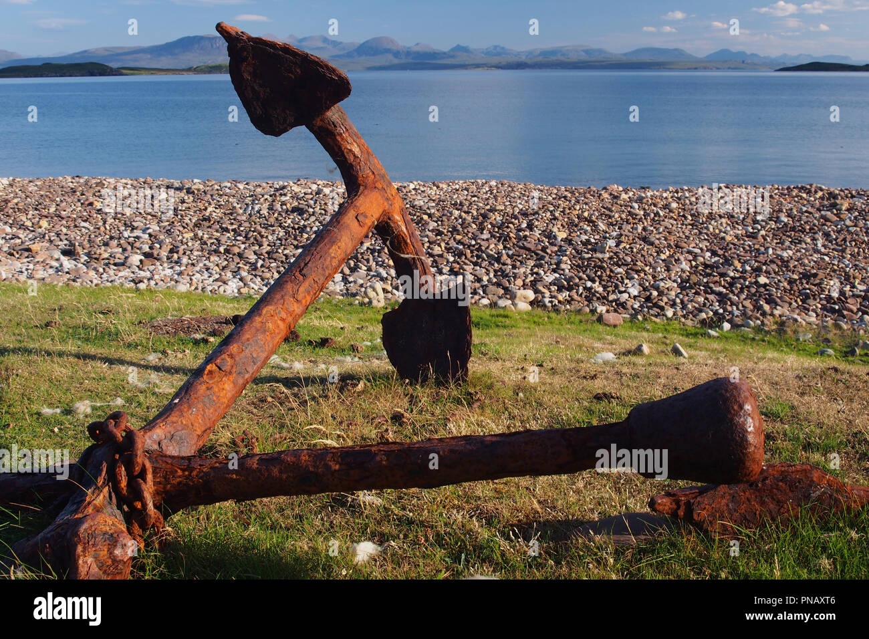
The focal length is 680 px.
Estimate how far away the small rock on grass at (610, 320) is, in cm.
851.6
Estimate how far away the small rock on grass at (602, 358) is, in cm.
613.9
